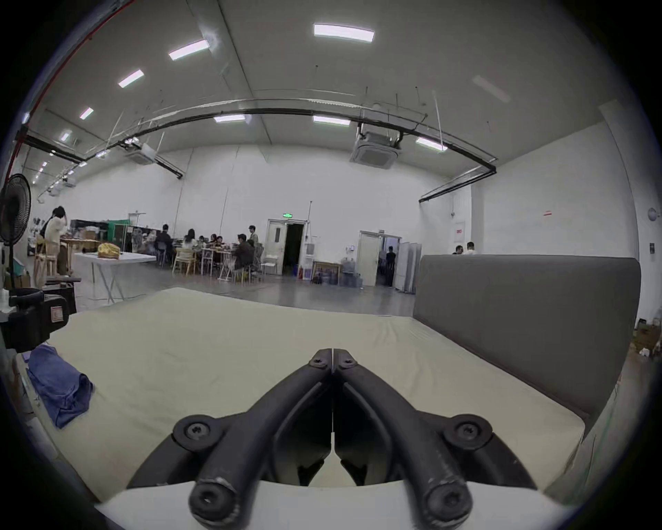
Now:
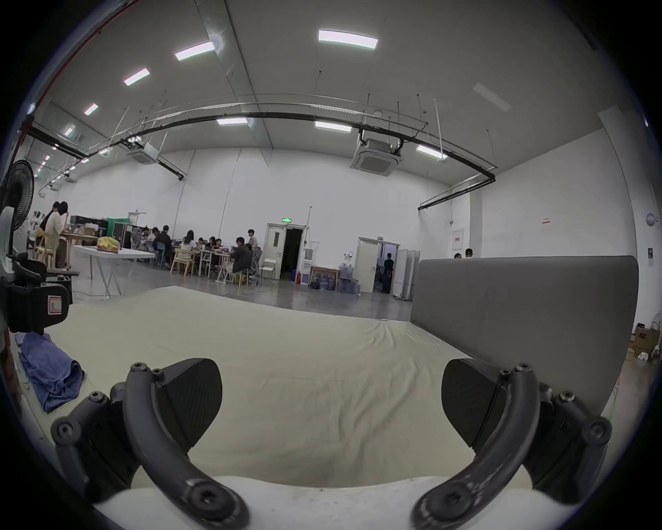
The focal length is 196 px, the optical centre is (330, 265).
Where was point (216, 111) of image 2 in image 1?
[212, 109]
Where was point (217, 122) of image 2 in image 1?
[214, 120]
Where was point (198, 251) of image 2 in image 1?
[199, 249]
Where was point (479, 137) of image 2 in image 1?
[479, 129]
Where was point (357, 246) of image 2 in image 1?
[359, 240]
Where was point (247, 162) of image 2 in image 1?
[246, 158]
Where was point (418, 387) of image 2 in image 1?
[420, 386]
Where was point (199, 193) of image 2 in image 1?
[198, 191]
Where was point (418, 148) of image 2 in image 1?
[418, 140]
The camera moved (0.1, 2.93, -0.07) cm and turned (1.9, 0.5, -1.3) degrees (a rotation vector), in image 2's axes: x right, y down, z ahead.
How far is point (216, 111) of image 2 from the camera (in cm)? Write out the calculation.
Match in image 1: (212, 109)
Lens distortion: too large to triangulate
Depth ~ 424.8 cm
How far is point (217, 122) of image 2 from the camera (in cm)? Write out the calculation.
Match in image 1: (214, 120)
Lens distortion: too large to triangulate
Depth ~ 504.8 cm
